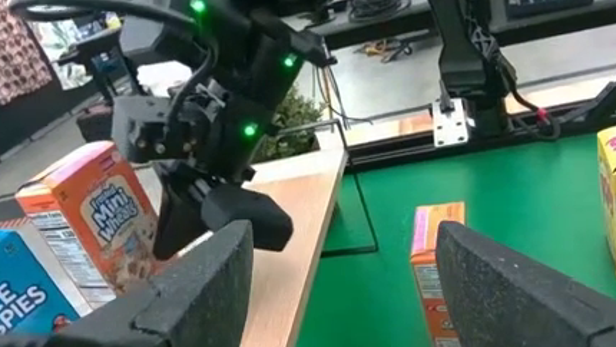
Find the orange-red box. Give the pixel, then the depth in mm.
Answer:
(93,220), 353 mm

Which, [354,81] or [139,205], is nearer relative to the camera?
[139,205]

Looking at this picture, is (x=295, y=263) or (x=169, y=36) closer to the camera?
(x=169, y=36)

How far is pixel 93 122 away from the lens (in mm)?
3826

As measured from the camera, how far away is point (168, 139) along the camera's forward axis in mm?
317

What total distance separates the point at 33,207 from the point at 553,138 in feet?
2.091

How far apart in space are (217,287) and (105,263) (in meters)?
0.318

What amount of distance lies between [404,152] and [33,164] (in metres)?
4.416

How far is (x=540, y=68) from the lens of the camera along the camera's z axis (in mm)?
2923

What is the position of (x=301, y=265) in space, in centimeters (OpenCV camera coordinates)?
(-0.5, 7.1, 36.1)

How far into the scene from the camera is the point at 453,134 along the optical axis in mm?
730

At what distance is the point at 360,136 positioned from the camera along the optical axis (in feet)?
2.811

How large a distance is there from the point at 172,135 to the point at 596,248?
426 mm

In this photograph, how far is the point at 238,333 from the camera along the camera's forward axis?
0.306 ft

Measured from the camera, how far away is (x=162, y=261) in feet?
1.363

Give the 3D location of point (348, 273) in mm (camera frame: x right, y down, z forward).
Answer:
(48, 119, 560)

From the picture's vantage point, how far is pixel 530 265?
0.081 m

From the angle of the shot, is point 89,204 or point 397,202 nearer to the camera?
point 89,204
